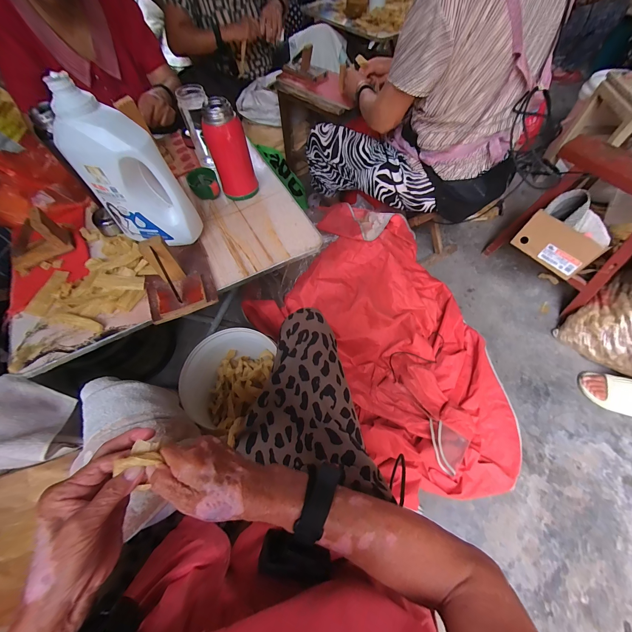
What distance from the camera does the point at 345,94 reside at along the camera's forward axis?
1022mm

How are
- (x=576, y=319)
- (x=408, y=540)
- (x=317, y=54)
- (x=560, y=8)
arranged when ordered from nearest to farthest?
(x=408, y=540) < (x=560, y=8) < (x=576, y=319) < (x=317, y=54)

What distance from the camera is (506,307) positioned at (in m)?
1.092

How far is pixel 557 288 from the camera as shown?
1.125 m

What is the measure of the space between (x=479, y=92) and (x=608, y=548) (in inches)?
46.78

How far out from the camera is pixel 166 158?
0.749m

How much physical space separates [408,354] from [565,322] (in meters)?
0.587

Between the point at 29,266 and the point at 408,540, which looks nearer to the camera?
the point at 408,540

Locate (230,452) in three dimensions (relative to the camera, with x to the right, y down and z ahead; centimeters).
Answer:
(-8.9, 14.3, 29.2)

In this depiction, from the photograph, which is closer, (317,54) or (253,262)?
(253,262)

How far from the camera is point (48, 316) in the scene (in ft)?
1.713

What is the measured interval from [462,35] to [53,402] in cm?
111.7

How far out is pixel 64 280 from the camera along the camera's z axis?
0.555 meters

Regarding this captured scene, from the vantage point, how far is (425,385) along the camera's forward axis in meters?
0.858

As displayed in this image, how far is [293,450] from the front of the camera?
1.350 ft

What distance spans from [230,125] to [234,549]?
0.687 meters

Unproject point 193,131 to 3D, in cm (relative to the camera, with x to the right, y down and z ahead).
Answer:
(-28.8, -43.5, 66.0)

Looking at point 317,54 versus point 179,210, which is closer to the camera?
point 179,210

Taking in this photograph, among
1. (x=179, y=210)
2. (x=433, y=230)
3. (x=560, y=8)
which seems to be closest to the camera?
(x=179, y=210)

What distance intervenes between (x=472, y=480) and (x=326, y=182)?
3.522 feet

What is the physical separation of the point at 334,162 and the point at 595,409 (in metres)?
1.166

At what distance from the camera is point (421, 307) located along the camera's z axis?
1.001m

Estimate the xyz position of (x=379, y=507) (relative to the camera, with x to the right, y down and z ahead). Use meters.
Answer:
(0.063, 0.191, 0.279)
